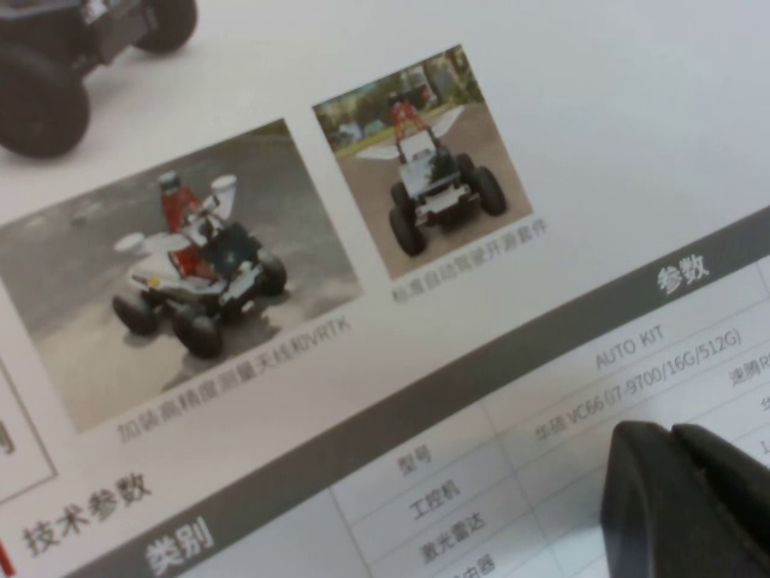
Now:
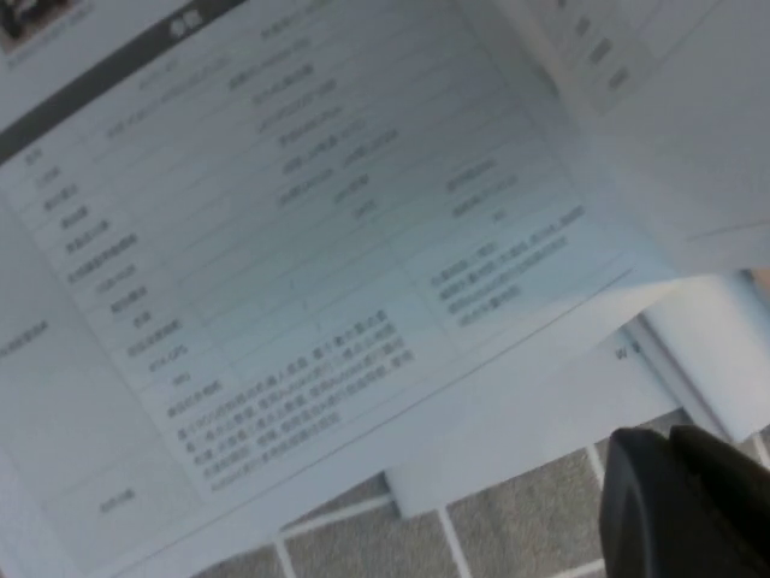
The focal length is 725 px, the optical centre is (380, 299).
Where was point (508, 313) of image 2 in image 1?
out of view
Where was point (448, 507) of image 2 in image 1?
out of view
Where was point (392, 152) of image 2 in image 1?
out of view
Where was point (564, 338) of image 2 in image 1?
out of view
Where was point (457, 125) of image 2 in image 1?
out of view
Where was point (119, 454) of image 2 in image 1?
out of view
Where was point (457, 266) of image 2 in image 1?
out of view
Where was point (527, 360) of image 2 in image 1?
out of view
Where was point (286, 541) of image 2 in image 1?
out of view
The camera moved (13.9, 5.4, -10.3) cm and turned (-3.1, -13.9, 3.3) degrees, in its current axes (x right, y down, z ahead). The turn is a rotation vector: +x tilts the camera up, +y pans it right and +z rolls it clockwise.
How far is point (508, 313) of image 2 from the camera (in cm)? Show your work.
In image 1: out of view, so can't triangulate
Estimated depth: about 20.9 cm
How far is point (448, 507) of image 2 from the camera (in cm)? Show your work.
In image 1: out of view, so can't triangulate
Estimated depth: about 22.4 cm
